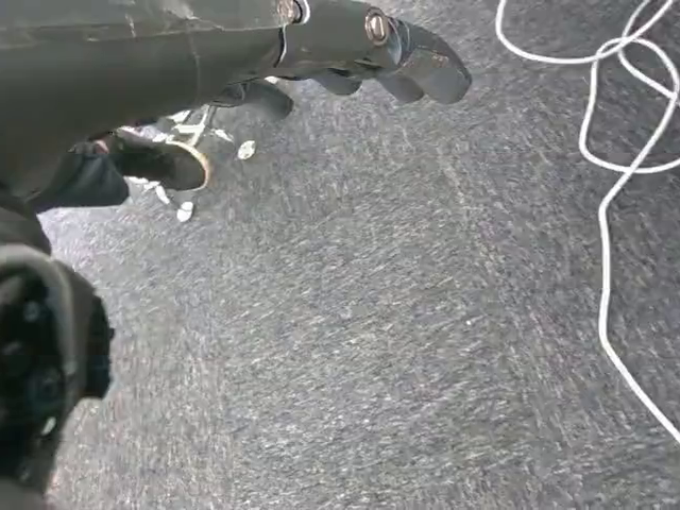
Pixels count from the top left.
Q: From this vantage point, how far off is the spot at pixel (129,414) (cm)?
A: 88.7 cm
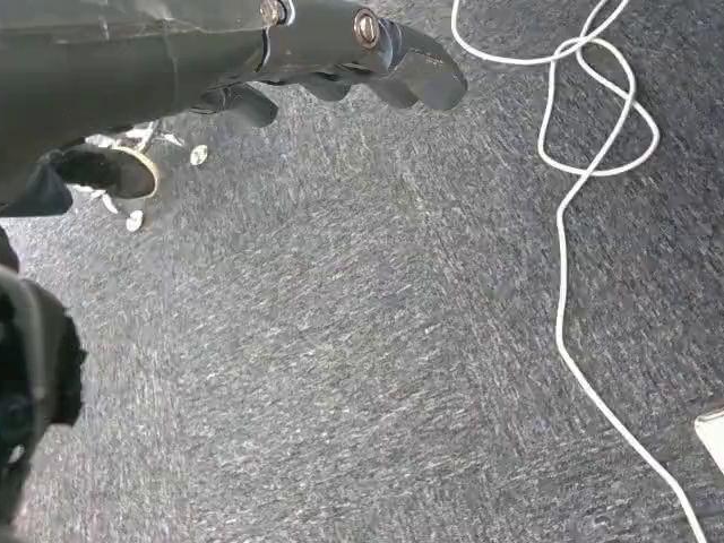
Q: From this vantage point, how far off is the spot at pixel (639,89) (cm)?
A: 60.3 cm
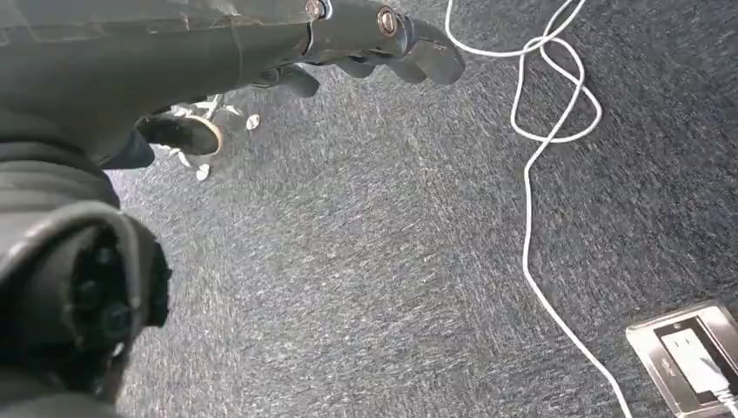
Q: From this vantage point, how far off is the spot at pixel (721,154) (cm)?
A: 48.2 cm
